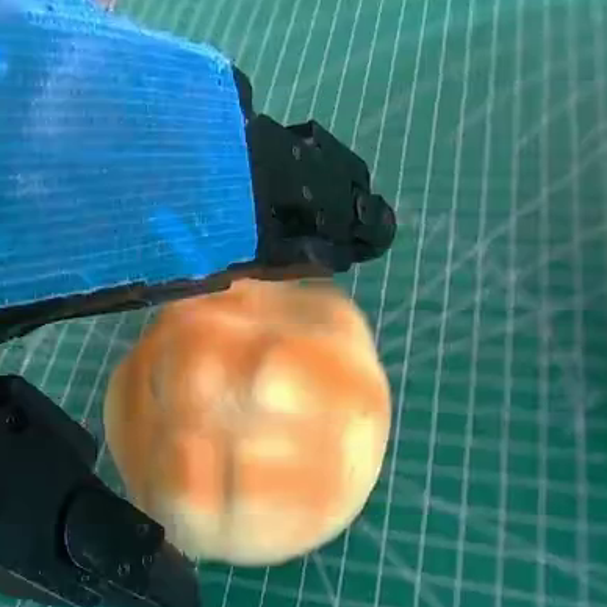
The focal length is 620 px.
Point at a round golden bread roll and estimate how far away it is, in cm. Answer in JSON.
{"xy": [244, 423], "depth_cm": 13.3}
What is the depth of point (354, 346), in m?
0.14
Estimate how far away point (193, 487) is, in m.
0.14
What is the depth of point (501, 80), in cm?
23.2
